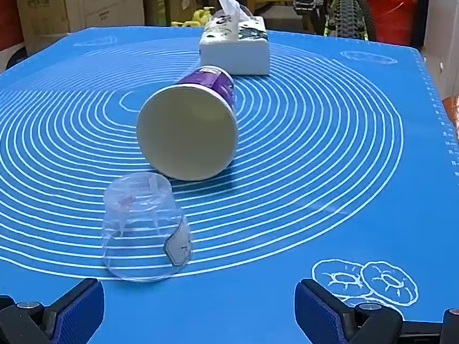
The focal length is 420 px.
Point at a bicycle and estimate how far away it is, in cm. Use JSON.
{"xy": [349, 19], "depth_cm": 79.7}
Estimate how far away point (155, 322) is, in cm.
22.6
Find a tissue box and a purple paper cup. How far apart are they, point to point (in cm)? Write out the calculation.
Tissue box: at (229, 47), depth ≈ 49.6 cm
Purple paper cup: at (186, 126), depth ≈ 31.3 cm
Offset in the image plane ≈ 14.0 cm
Depth offset = 49.6 - 31.3 = 18.3 cm
Distance = √(offset in the image plane² + depth offset²) = √(14.0² + 18.3²) = 23.0 cm
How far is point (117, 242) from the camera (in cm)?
24.6
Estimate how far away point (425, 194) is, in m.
0.303
